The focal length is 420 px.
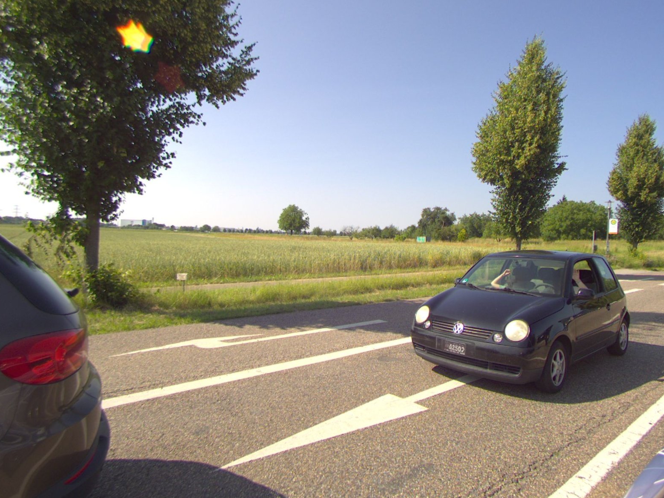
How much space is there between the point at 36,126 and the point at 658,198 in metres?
38.5

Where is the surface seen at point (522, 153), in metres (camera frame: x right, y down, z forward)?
(8.85, -4.27, 19.61)

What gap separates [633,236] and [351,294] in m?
31.5

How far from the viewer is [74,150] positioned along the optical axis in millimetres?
7822

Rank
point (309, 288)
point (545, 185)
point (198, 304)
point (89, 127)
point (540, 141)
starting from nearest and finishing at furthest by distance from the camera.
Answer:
point (89, 127)
point (198, 304)
point (309, 288)
point (540, 141)
point (545, 185)

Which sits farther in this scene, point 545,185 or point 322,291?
point 545,185

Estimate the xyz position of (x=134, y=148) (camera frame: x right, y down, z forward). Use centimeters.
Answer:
(-392, -192, 840)

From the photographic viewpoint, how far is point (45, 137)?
795 cm

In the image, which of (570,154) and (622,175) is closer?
(570,154)

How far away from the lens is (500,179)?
20.7 meters

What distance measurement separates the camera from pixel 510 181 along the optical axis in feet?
65.8

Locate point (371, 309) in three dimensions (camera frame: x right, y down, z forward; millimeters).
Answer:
(888, 1316, 9524)

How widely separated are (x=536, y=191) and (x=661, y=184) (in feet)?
64.3

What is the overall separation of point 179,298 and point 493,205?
1701cm

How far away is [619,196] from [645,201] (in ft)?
7.48

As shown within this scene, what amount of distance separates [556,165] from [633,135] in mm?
19673

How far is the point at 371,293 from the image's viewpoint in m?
13.4

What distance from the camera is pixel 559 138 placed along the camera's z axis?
1937cm

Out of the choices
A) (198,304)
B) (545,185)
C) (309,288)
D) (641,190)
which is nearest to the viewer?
(198,304)

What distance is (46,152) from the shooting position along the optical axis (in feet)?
25.8

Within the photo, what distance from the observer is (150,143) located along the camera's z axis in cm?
911

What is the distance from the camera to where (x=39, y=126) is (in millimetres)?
7772

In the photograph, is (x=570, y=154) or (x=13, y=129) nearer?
(x=13, y=129)
